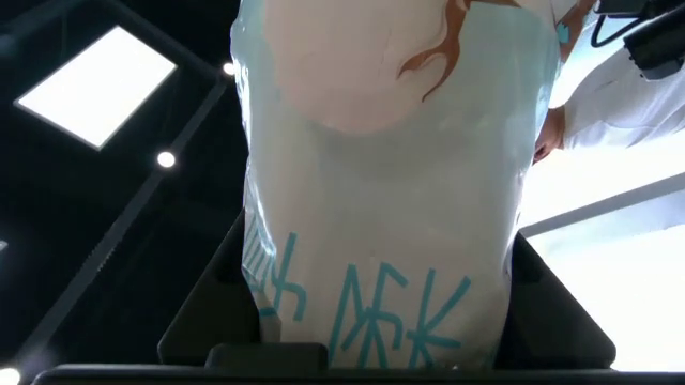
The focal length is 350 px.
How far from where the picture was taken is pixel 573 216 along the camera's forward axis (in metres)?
1.584
